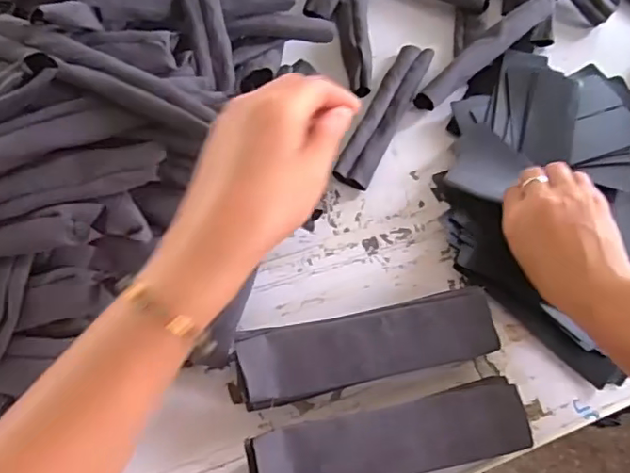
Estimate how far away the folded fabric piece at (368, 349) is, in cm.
40.7
